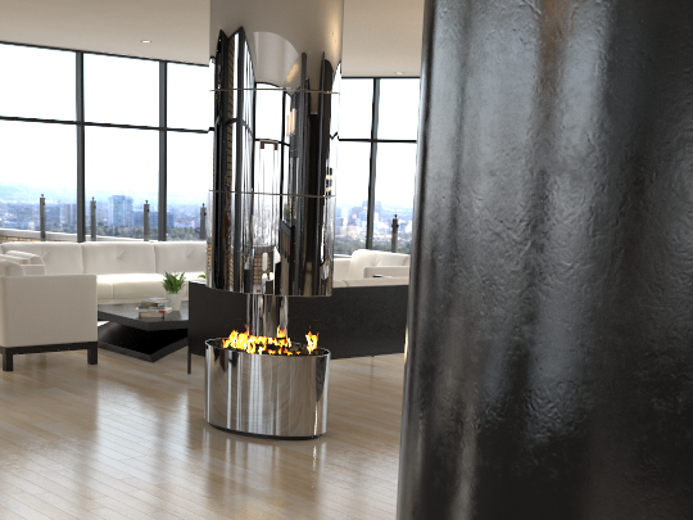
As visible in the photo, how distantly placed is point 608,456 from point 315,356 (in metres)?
5.11

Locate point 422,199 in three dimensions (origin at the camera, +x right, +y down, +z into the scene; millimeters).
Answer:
(134, -103, 2034)

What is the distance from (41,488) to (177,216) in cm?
732

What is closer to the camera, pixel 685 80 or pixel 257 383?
pixel 685 80

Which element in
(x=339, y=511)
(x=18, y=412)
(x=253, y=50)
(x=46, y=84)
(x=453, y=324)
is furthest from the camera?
(x=46, y=84)

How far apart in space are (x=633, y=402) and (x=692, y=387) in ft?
0.31

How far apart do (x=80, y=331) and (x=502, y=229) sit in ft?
25.6

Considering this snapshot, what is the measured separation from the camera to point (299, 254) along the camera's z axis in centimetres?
681

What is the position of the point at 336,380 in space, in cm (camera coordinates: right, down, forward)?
(-8, 97, 910)

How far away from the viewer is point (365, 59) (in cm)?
1160

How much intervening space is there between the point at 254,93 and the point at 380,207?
6808 mm

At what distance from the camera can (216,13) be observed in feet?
23.0

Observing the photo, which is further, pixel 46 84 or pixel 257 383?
pixel 46 84

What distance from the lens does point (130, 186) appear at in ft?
40.5

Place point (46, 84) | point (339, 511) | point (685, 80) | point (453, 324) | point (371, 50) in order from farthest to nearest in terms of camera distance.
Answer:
point (46, 84) → point (371, 50) → point (339, 511) → point (453, 324) → point (685, 80)

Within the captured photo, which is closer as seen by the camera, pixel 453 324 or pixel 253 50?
pixel 453 324

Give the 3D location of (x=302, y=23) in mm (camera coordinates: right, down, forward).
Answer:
(-253, -1320, 6722)

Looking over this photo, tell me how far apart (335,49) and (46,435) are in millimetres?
2857

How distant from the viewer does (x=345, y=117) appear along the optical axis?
13.7 metres

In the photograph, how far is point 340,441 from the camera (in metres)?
6.97

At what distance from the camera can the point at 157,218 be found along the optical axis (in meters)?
12.6

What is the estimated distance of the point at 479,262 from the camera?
6.28 ft

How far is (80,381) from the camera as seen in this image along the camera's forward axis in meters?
8.58
